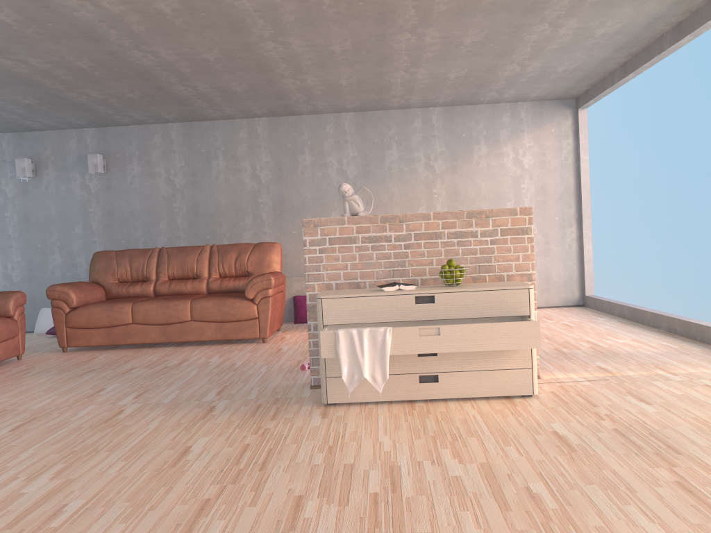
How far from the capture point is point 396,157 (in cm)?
739

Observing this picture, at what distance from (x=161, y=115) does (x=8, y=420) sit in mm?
4441

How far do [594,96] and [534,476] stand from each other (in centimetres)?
550

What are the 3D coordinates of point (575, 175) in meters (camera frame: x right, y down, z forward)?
(2.62, -1.09, 7.32)

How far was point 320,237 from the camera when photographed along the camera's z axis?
12.5ft

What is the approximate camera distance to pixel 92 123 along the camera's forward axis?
7244 millimetres

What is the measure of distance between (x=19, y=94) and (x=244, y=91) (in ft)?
6.86

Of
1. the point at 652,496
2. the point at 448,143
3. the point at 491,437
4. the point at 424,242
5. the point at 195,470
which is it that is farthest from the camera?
the point at 448,143

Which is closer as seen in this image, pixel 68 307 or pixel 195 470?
pixel 195 470

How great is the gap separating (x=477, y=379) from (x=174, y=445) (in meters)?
1.59

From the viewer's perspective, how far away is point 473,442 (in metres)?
2.66

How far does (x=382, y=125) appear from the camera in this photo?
738cm

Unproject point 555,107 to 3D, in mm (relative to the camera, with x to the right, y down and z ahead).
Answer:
(2367, -1881, 7301)

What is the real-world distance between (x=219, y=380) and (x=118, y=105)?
146 inches

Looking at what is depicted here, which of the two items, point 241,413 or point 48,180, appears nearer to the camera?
point 241,413

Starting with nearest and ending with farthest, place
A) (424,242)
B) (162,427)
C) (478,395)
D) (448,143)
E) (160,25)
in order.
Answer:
(162,427), (478,395), (424,242), (160,25), (448,143)

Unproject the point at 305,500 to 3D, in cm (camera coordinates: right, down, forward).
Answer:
(-18, 82, 215)

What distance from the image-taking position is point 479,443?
2643mm

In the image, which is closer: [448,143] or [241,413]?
[241,413]

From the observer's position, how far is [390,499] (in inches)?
83.4

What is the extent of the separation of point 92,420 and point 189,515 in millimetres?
1544

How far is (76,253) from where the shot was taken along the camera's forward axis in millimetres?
7571

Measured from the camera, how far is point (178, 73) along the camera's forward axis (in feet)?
17.9
